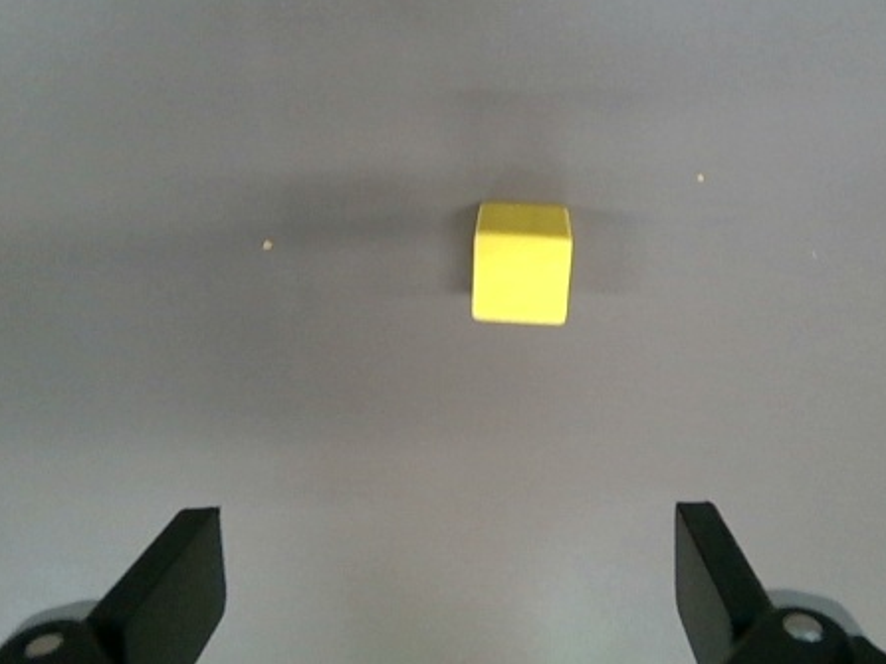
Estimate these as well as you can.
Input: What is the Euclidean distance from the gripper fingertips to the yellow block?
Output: About 23 centimetres.
